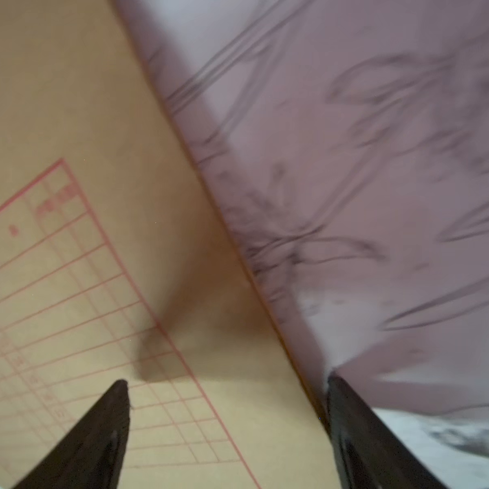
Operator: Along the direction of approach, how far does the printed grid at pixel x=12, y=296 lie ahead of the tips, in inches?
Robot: 1.0 inches
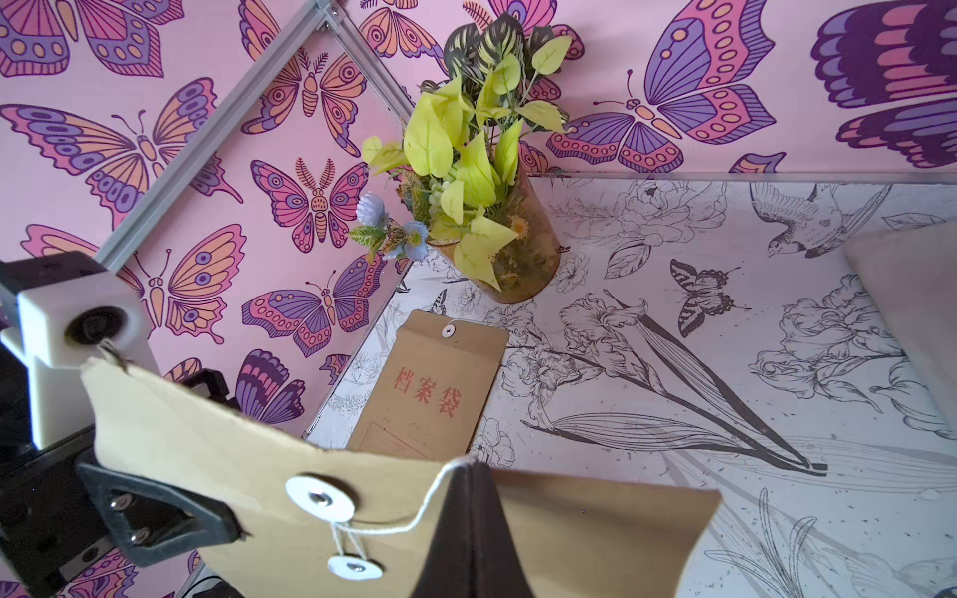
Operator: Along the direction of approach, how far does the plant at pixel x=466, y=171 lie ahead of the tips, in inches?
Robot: 14.5 inches
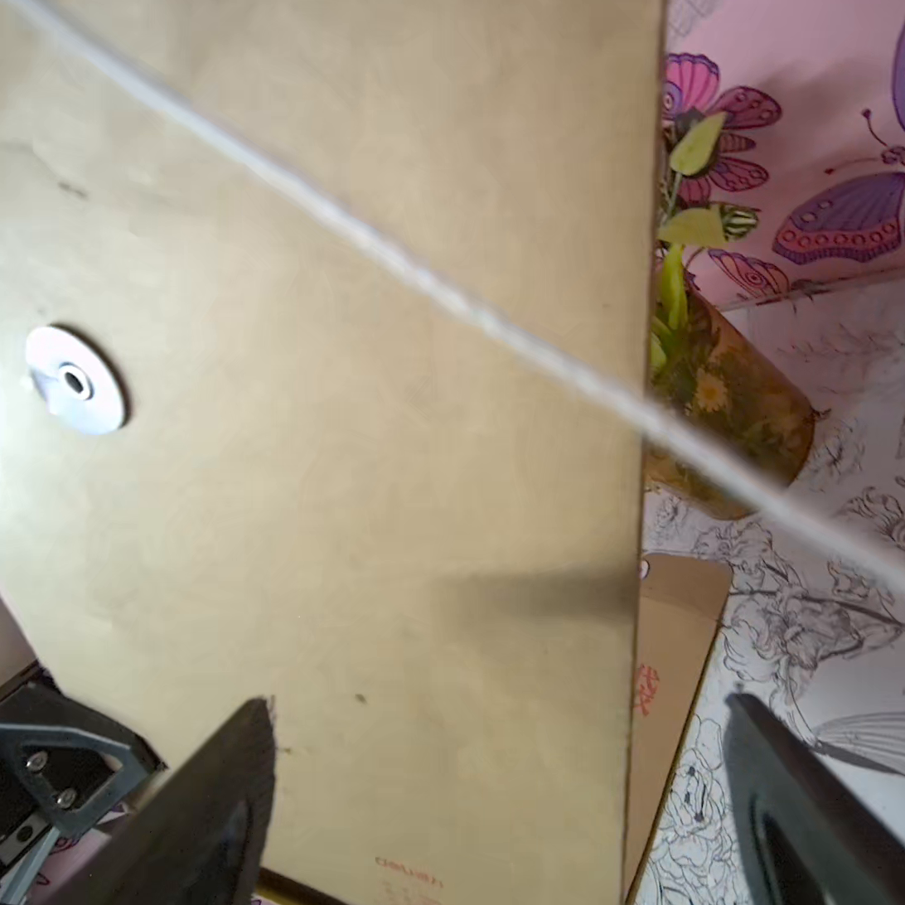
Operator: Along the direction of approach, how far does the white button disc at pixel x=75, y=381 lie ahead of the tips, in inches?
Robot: 2.5 inches
